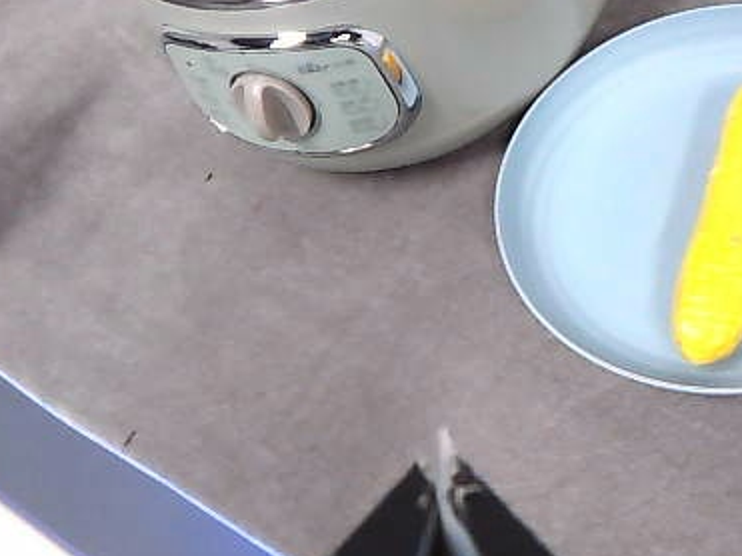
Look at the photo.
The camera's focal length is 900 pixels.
the knob, width
Answer in millimetres. Tell me briefly.
To grasp the knob, the gripper must open about 37 mm.
Compute the norm of the vector from the knob @ (x=273, y=103) to the plate @ (x=611, y=153). Answer in millimetres. Tell me briefly.
The knob @ (x=273, y=103) and the plate @ (x=611, y=153) sit about 164 mm from each other.
